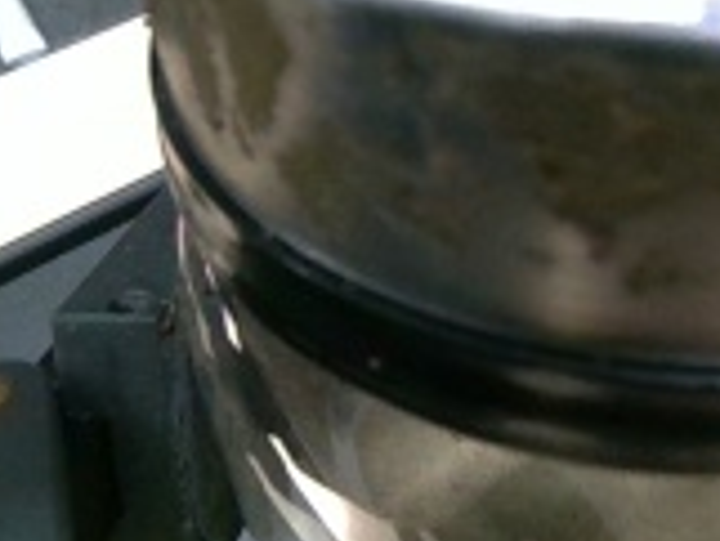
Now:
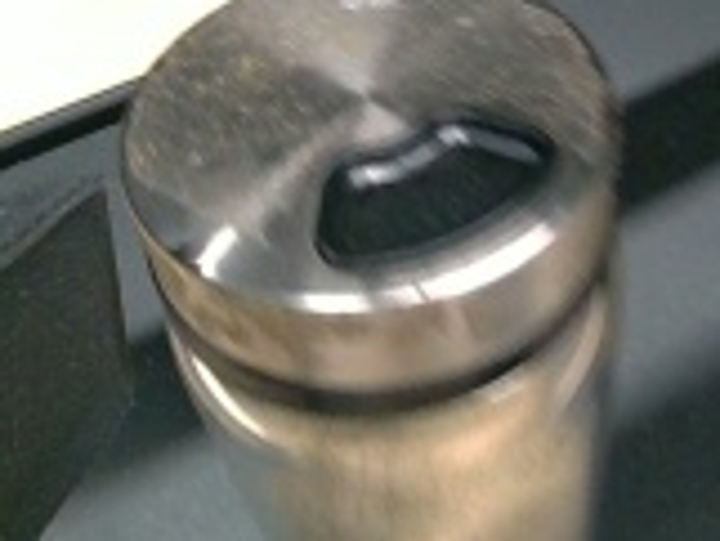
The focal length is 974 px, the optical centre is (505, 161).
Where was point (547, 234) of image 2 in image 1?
moved
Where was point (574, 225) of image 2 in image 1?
moved
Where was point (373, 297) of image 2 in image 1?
moved
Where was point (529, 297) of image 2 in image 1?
moved
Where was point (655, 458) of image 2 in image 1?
hidden
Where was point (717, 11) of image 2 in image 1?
hidden
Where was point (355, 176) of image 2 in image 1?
moved
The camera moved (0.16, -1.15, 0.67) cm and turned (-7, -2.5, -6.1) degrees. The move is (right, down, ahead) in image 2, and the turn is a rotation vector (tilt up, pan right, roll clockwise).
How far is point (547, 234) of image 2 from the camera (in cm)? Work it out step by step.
Same point in image 1: it moved, so can't triangulate
Depth ≈ 9.6 cm
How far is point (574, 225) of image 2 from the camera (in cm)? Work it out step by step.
Same point in image 1: it moved, so can't triangulate
Depth ≈ 9.8 cm
